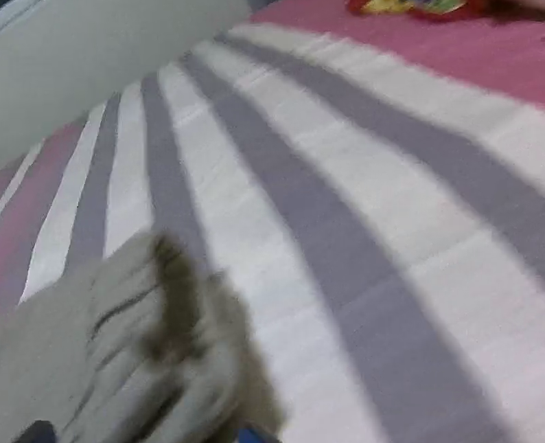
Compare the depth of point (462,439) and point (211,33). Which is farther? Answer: point (211,33)
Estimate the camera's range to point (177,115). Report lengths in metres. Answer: 0.718
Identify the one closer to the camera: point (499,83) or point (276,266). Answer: point (276,266)
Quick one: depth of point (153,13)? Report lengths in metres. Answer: 1.810
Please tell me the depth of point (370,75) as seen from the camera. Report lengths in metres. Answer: 0.530
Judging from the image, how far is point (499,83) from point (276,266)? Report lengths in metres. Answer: 0.269
